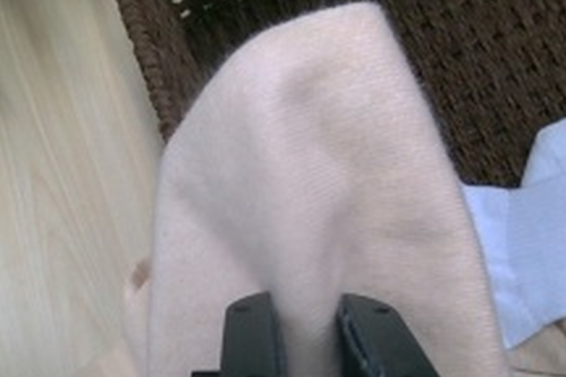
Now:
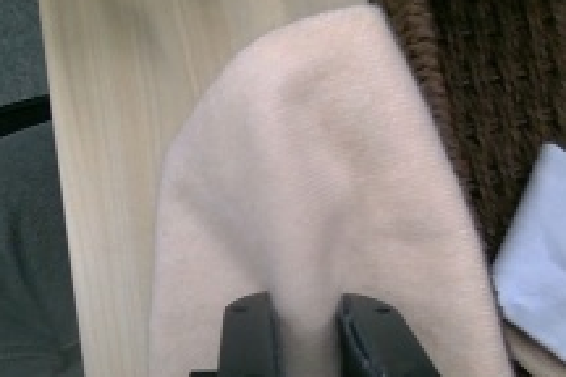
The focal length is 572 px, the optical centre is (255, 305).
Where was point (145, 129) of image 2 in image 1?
[3, 171]
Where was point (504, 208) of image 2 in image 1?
hidden
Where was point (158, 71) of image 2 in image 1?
[8, 120]
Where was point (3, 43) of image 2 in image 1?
out of view
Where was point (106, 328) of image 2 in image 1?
out of view
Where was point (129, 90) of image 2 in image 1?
out of view
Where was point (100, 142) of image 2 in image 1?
out of view
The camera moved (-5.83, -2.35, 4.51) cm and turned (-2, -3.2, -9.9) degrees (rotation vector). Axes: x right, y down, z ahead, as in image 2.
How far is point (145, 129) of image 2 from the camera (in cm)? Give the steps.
In image 1: (3, 171)
Lens distortion: small
With the camera's turn undone = (3, 171) rotated by (2, 3.2, 9.9) degrees = (66, 115)
Disparity in x = 66 - 145 = -79 px
Pixels from centre = 66 - 255 = -189 px
Depth = (focal length × move right - pixels from centre × move ahead) / disparity = (572 × (-5.83) - (-189) × 4.51) / (-79) = (-3334.76 - (-852.39)) / (-79) = -2482.37 / (-79) = 31.4 cm
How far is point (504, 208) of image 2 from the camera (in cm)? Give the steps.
In image 1: hidden, so can't triangulate
Depth by eye ≈ 25.7 cm
